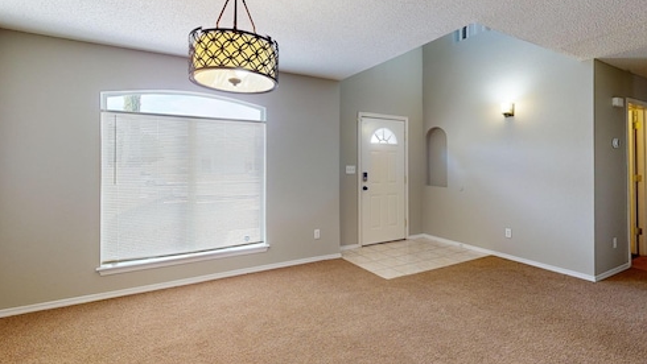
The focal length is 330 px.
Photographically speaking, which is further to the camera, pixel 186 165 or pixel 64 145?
pixel 186 165

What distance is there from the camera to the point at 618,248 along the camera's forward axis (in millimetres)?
3969

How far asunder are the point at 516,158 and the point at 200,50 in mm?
4206

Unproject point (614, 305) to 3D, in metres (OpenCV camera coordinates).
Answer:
(2.65, 1.12, 3.04)

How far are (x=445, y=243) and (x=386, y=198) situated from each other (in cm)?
119

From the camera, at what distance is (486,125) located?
4.73 m

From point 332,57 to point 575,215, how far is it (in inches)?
130

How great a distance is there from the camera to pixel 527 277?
379 cm

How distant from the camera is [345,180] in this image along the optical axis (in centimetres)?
509

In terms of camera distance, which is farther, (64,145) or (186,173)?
(186,173)

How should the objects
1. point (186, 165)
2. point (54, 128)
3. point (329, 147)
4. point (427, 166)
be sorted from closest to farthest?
point (54, 128), point (186, 165), point (329, 147), point (427, 166)

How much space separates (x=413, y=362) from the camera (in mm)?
2248

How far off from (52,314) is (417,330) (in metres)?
3.11

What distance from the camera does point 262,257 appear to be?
4153 mm

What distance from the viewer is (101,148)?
10.8 feet

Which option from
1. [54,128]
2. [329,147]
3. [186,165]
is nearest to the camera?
[54,128]

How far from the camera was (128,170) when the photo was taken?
3.42m

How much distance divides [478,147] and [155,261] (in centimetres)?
444

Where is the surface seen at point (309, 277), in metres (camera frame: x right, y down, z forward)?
(-0.15, 1.08, 3.88)

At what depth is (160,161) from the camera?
3.55 m

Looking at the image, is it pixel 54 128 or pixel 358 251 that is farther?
pixel 358 251

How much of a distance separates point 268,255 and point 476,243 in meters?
3.04

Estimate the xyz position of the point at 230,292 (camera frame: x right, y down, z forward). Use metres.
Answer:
(-0.94, 1.11, 3.50)
